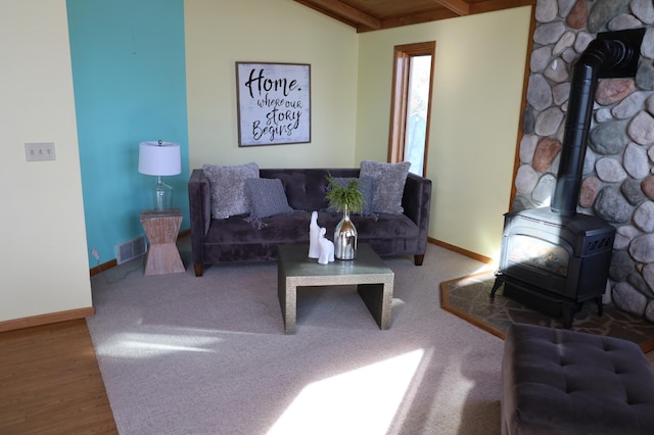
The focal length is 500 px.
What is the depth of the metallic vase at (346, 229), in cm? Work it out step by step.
Endpoints: (346, 204), (344, 260)
Actual size ≈ 37.8 cm
Size in the image = √((346 - 344)² + (260 - 204)²) = 56 px
Depth = focal length × actual size / size in the image = 500 × 37.8 / 56 = 337.5 cm
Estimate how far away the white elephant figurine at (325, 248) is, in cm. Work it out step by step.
Endpoints: (325, 228), (325, 264)
Actual size ≈ 24.3 cm
Size in the image = 264 - 228 = 36 px
Depth = focal length × actual size / size in the image = 500 × 24.3 / 36 = 337.5 cm
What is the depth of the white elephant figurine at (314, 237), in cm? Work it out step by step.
Endpoints: (315, 211), (313, 259)
Actual size ≈ 32.7 cm
Size in the image = √((315 - 313)² + (259 - 211)²) = 48 px
Depth = focal length × actual size / size in the image = 500 × 32.7 / 48 = 340.6 cm
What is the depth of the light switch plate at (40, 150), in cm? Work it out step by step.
Endpoints: (25, 152), (55, 151)
Actual size ≈ 18.5 cm
Size in the image = √((55 - 25)² + (152 - 151)²) = 30 px
Depth = focal length × actual size / size in the image = 500 × 18.5 / 30 = 308.3 cm
